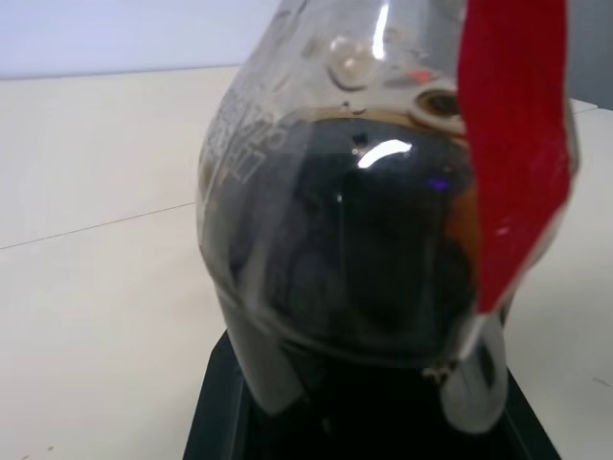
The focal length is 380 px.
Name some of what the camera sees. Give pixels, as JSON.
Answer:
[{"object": "red label strip", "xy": [513, 145]}, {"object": "drink", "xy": [383, 268]}, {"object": "bottle", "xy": [316, 221]}]

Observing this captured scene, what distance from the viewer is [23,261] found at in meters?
0.210

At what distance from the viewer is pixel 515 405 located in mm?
66

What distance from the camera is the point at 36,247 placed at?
0.219 meters

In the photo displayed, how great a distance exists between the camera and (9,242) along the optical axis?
222mm

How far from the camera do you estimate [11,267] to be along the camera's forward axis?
0.205m

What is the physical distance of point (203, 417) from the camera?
0.060 meters

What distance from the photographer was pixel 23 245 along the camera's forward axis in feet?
0.721
